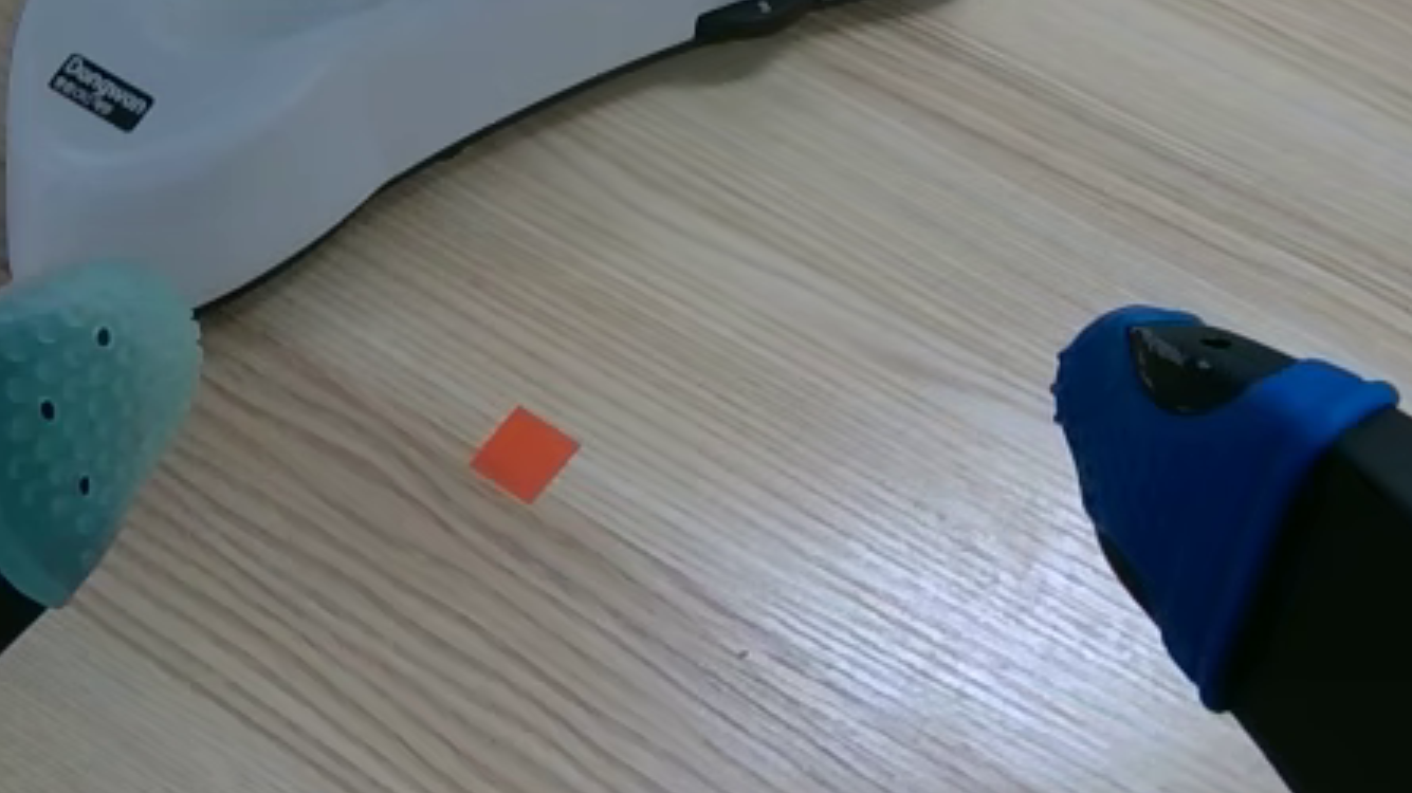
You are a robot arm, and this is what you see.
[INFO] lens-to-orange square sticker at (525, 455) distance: 304mm
